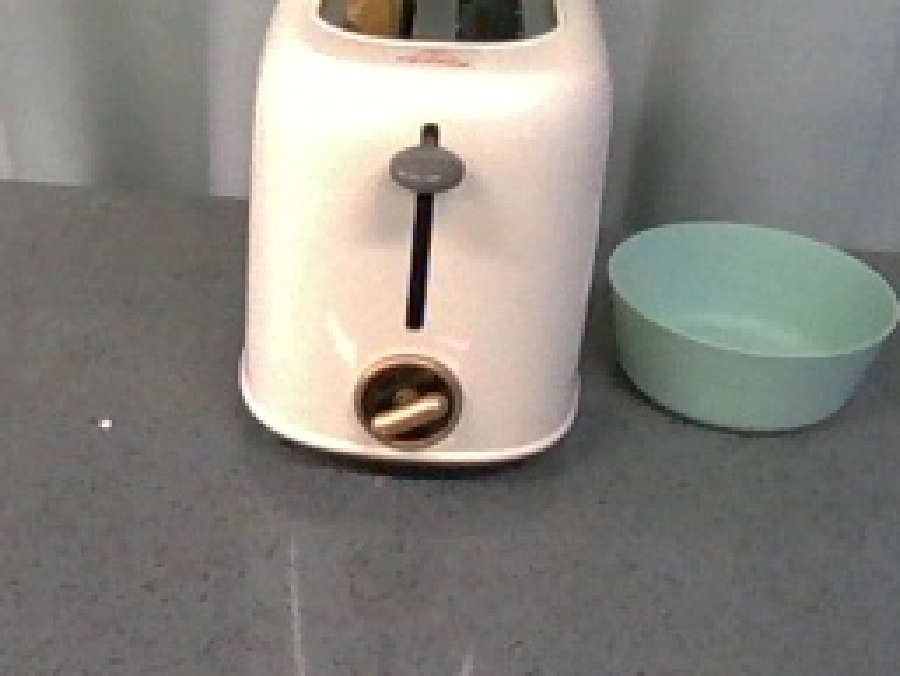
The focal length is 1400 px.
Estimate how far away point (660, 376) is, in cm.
57.9
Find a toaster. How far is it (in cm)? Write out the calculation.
Location: (428, 162)
Edge pixels: (250, 180), (595, 206)
Apparent size = sqrt((595 - 250)^2 + (206 - 180)^2) = 346 px
True size: about 12.1 cm
Distance from the camera = focal length * true size / apparent size = 1400 * 12.1 / 346 = 49.0 cm
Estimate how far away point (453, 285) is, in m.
0.486
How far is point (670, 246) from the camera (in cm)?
64.2
